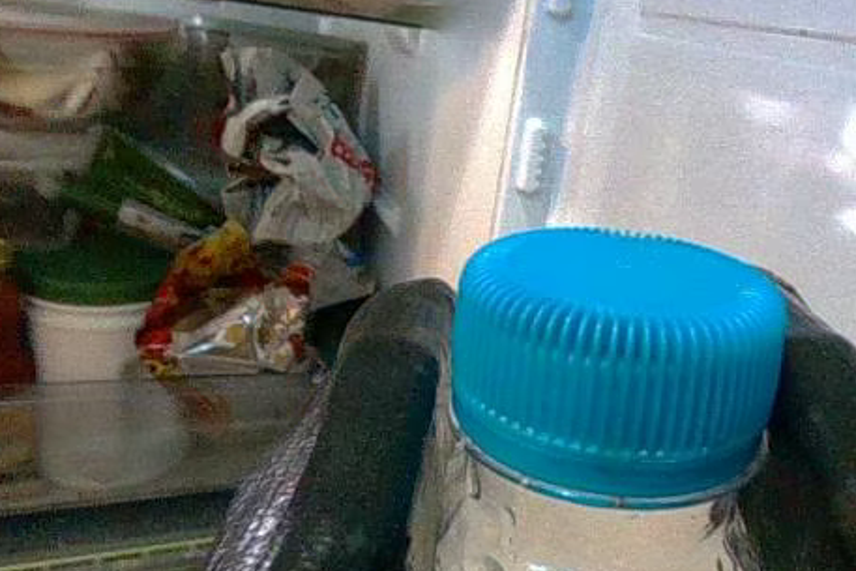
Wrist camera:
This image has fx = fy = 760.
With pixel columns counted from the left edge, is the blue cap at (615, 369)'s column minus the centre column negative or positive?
positive
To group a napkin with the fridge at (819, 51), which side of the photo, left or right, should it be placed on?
right
